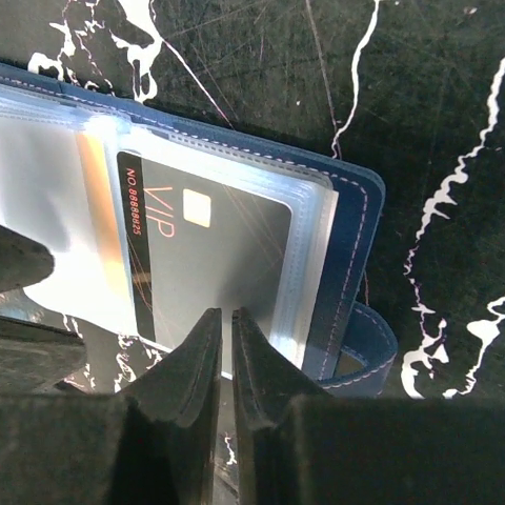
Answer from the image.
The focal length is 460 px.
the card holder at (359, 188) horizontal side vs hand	right
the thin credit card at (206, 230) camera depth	136 mm
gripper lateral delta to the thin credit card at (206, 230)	5 mm to the left
